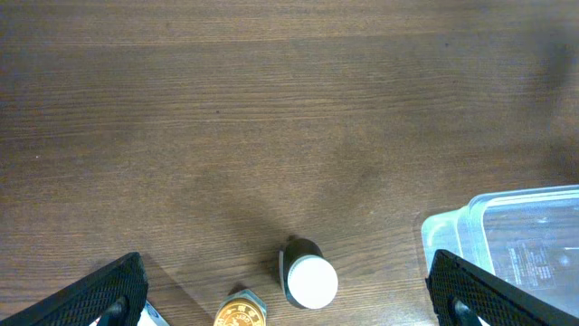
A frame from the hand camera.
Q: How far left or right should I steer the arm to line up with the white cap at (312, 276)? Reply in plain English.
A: The side offset from the fingertips to the white cap at (312, 276) works out to 0.6 inches right.
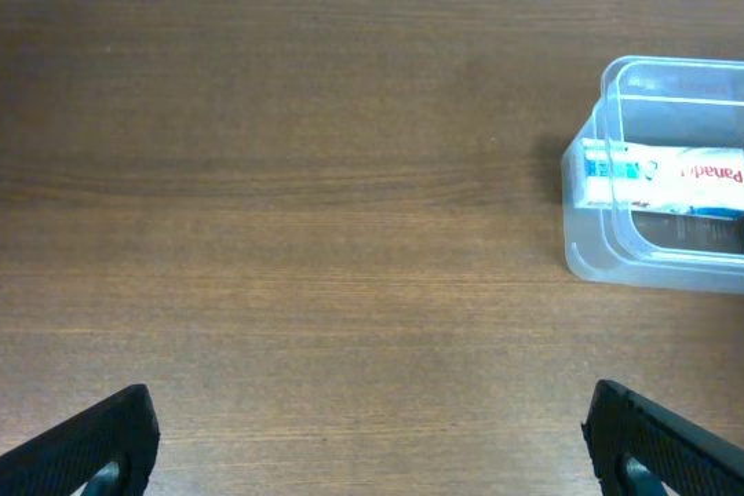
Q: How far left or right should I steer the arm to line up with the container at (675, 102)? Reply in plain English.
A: The side offset from the fingertips to the container at (675, 102) works out to 8.1 inches right.
